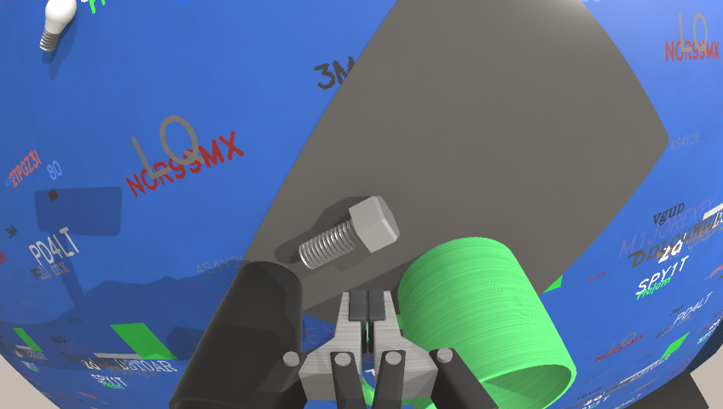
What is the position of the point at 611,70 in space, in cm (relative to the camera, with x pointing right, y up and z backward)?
(14.4, 7.7, -13.3)

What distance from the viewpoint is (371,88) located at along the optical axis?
143 millimetres

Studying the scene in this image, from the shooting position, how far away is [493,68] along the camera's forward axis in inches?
5.41

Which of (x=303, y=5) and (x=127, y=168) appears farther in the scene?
(x=127, y=168)

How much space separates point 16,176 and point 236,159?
220 millimetres

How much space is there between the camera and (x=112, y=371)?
0.29 meters

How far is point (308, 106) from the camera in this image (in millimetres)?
147

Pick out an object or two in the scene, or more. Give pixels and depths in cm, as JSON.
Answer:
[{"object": "mug", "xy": [483, 323], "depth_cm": 13.2}, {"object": "cup", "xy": [244, 339], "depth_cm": 13.3}, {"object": "bolt", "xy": [344, 238], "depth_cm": 16.2}, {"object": "bulb", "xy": [56, 21], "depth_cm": 9.5}]

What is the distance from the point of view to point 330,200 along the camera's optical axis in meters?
0.17

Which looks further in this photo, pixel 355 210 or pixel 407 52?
pixel 355 210

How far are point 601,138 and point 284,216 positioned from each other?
19.6 cm

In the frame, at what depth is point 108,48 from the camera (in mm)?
122

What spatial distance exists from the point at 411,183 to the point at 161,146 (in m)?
0.14

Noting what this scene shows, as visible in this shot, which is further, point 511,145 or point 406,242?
point 406,242

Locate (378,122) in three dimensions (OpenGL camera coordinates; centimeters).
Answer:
(0.8, 4.0, -15.1)

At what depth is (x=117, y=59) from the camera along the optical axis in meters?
0.12

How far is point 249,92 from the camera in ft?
0.47

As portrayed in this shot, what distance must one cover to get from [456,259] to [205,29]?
17.8 centimetres
